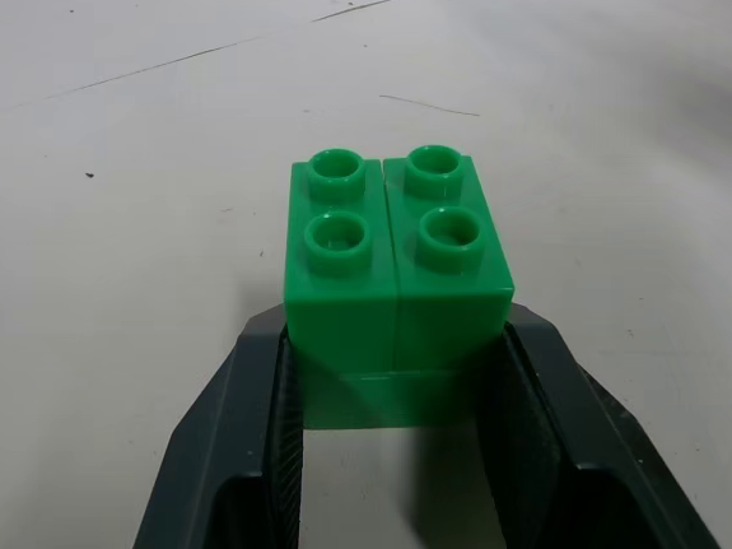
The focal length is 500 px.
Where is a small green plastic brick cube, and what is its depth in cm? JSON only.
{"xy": [456, 287], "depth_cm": 7.1}
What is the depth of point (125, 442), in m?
0.095
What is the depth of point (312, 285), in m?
0.073
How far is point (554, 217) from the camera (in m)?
0.139
